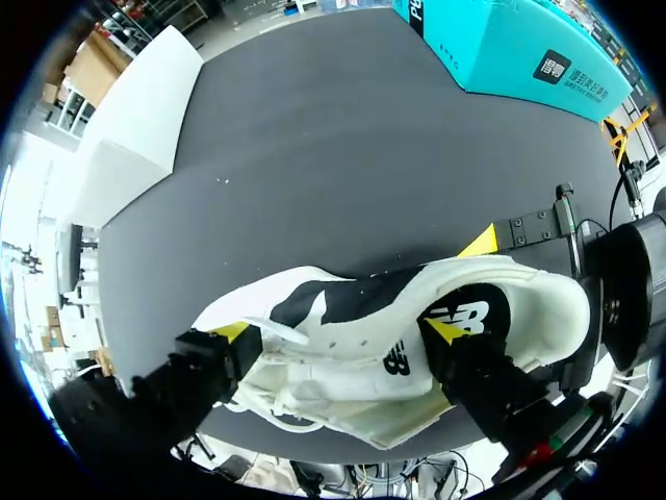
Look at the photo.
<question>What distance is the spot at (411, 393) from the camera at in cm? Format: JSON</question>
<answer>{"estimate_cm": 8.9}</answer>
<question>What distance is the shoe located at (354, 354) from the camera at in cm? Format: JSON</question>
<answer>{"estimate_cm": 8.9}</answer>
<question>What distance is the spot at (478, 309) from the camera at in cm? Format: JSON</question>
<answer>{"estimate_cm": 12.3}</answer>
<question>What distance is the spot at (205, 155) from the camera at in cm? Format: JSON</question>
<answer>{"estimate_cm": 22.9}</answer>
